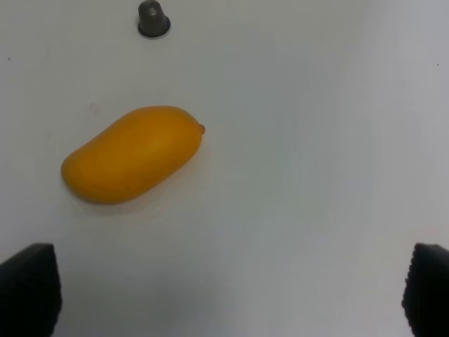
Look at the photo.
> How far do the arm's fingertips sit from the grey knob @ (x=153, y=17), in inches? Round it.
The gap is 15 in.
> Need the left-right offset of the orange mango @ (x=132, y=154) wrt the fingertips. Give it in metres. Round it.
0.08 m left to line up with the orange mango @ (x=132, y=154).
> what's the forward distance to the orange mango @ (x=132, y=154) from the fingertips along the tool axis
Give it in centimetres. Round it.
Roughly 22 cm.
